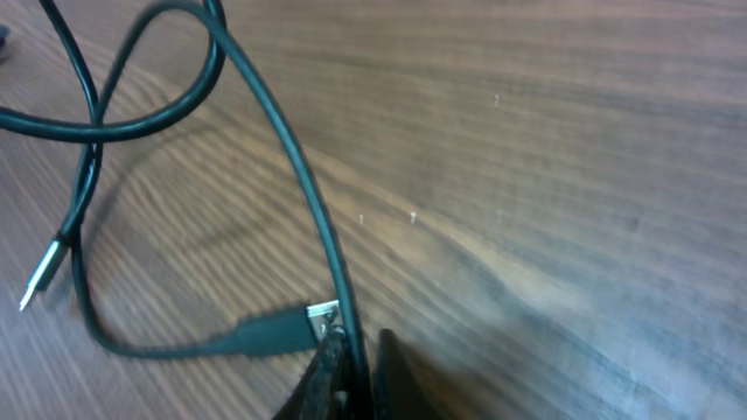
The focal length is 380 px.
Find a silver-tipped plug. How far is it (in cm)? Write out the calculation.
Position in the image: (48, 267)
Edges: (22, 310), (61, 244)
Apparent size = √((61 − 22)² + (310 − 244)²) = 77 px
Actual size ≈ 3.4 cm
Depth = focal length × actual size / apparent size = 380 × 3.4 / 77 = 16.8 cm
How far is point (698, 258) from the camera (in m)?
0.104
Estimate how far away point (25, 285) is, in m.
0.178
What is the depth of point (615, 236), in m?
0.113
